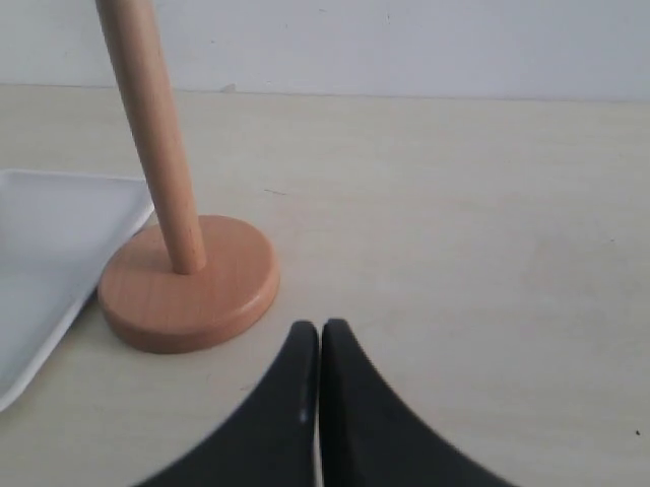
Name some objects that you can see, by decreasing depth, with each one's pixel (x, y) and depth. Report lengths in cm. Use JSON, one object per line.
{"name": "white tray", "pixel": [59, 232], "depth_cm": 43.3}
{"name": "brown wooden stand", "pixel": [187, 282], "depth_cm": 34.9}

